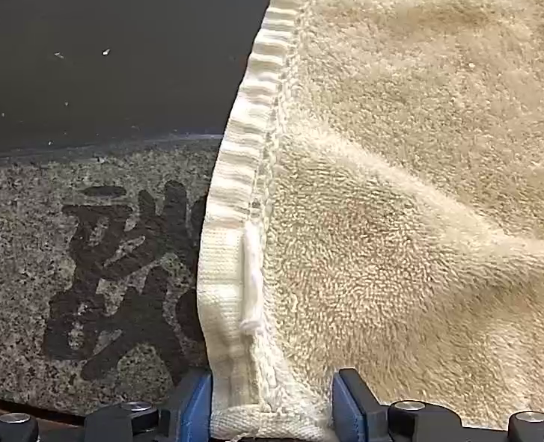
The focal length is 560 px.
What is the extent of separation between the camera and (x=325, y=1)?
23.3 centimetres

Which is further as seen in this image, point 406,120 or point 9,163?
point 406,120

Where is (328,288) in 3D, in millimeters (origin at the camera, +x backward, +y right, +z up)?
(-168, 17, -20)

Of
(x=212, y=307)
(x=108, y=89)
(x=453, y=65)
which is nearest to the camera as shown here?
(x=212, y=307)

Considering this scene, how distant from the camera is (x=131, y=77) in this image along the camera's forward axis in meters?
0.209

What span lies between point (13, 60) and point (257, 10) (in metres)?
0.106

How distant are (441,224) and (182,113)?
0.102 meters

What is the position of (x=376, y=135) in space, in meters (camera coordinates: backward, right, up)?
(-0.210, 0.040, 0.033)

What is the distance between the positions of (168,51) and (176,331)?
11.4 cm

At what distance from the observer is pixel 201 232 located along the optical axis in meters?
0.172

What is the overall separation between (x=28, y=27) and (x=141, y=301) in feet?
0.431

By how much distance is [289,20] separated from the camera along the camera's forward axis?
0.224 m

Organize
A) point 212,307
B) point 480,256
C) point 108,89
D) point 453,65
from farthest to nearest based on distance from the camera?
point 453,65 > point 108,89 > point 480,256 > point 212,307

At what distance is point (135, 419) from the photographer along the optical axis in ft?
0.311

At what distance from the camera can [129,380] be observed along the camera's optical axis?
16.4cm

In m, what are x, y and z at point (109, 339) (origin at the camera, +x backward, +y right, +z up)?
(-0.167, -0.051, -0.037)

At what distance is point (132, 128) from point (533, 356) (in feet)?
0.533

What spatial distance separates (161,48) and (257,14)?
4.5cm

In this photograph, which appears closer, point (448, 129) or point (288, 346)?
point (288, 346)

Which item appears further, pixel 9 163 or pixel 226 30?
pixel 226 30

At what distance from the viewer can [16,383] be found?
15.7cm

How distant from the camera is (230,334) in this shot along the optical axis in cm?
15.3

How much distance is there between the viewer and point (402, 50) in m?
0.229
